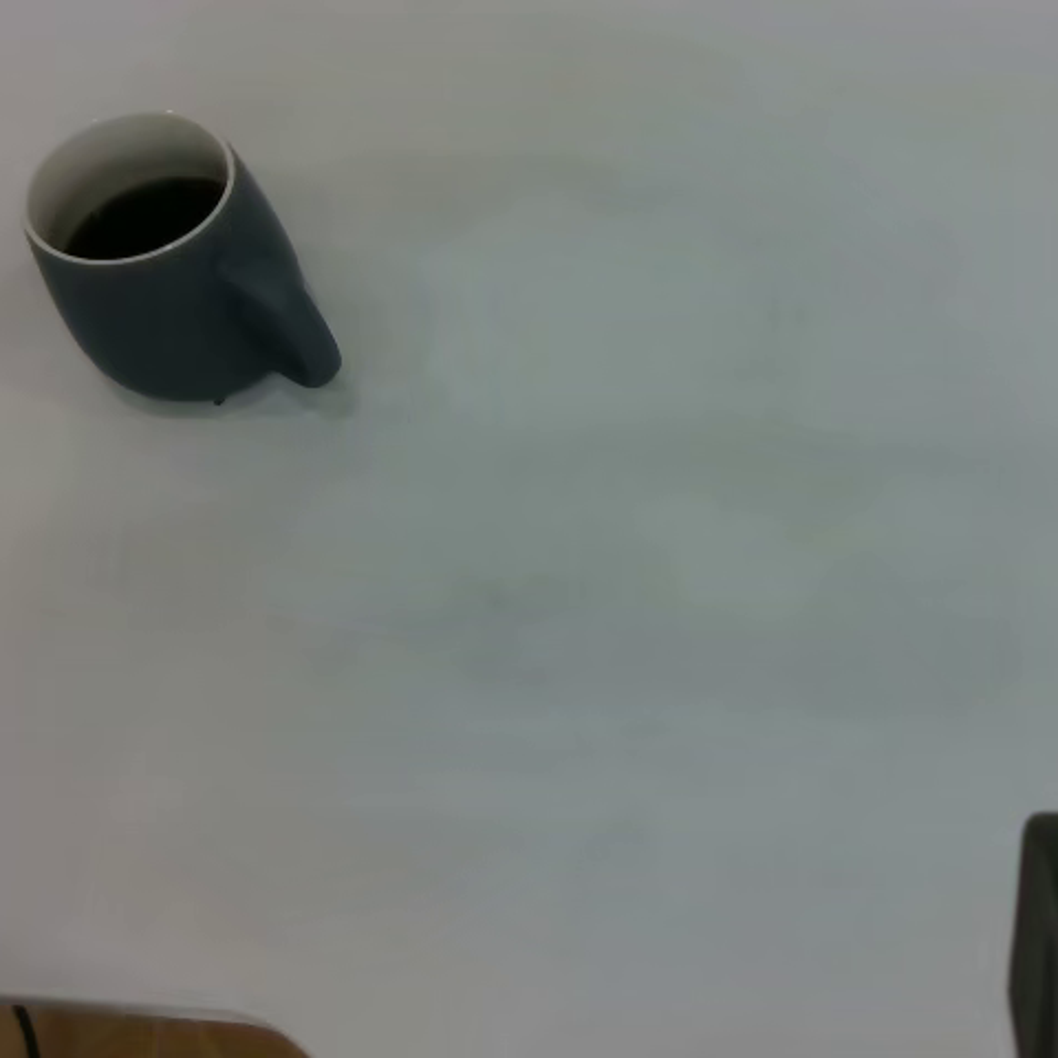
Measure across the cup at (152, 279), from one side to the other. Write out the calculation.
Physical span ≈ 9.0 cm
Edges: (64, 319), (279, 222)
Apparent span = √((279 - 64)² + (319 - 222)²) = 236 px
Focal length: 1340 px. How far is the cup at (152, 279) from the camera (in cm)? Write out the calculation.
Depth = focal length × physical span / apparent span = 1340 × 9.0 / 236 = 51.1 cm
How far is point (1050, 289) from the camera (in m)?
0.597
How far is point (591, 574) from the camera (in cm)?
52.9
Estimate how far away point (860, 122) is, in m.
0.644
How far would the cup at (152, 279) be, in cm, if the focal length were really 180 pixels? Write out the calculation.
Depth = focal length × physical span / apparent span = 180 × 9.0 / 236 = 6.9 cm
